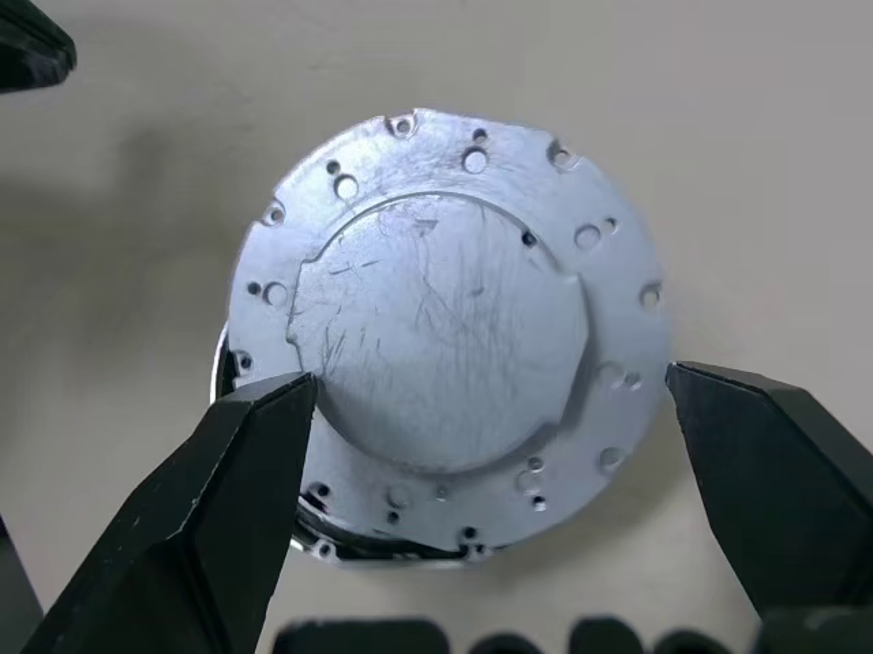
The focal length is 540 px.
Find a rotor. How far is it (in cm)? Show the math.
Location: (444, 334)
Endpoints: (331, 139), (547, 529)
Span in pixels = √((547 − 331)² + (529 − 139)²) = 446 px
Real span ≈ 8.6 cm
Distance = focal length × real span ÷ span in pixels = 540 × 8.6 ÷ 446 = 10.4 cm
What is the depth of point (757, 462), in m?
0.076
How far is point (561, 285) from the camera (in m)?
0.095
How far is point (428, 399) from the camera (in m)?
0.098
